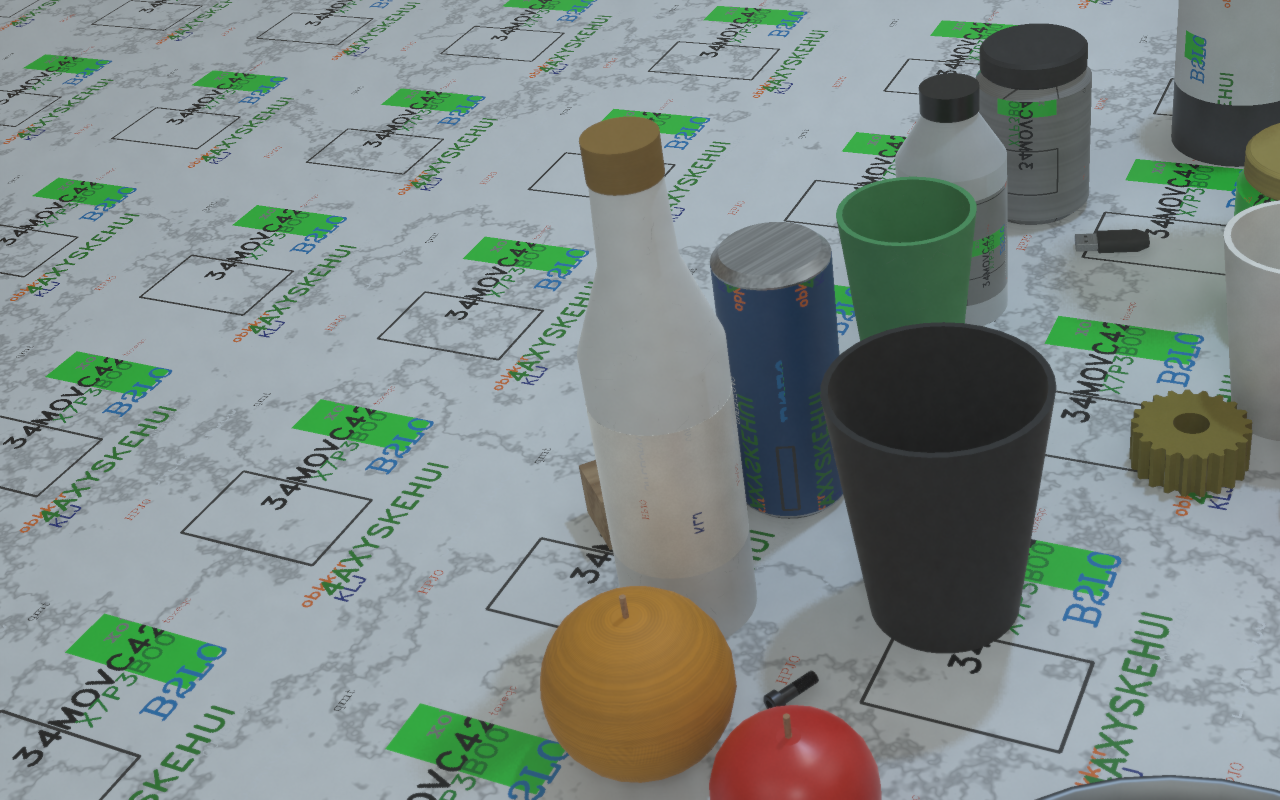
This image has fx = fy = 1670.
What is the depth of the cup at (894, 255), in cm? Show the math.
Real span ≈ 6.1 cm
Edge pixels: (845, 264), (972, 242)
Span in the image = √((972 − 845)² + (264 − 242)²) = 129 px
Depth = focal length × real span ÷ span in the image = 1670 × 6.1 ÷ 129 = 79.0 cm
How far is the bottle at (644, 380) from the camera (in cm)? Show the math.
Real span ≈ 5.8 cm
Edge pixels: (583, 388), (729, 370)
Span in the image = √((729 − 583)² + (388 − 370)²) = 147 px
Depth = focal length × real span ÷ span in the image = 1670 × 5.8 ÷ 147 = 65.9 cm
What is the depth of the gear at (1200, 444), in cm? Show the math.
Real span ≈ 5.2 cm
Edge pixels: (1130, 440), (1250, 447)
Span in the image = √((1250 − 1130)² + (447 − 440)²) = 120 px
Depth = focal length × real span ÷ span in the image = 1670 × 5.2 ÷ 120 = 72.4 cm
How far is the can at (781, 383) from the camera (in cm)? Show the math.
Real span ≈ 13.9 cm
Edge pixels: (767, 222), (794, 518)
Span in the image = √((794 − 767)² + (518 − 222)²) = 297 px
Depth = focal length × real span ÷ span in the image = 1670 × 13.9 ÷ 297 = 78.2 cm
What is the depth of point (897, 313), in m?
0.810
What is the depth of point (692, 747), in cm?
63.3
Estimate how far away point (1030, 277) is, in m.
0.924
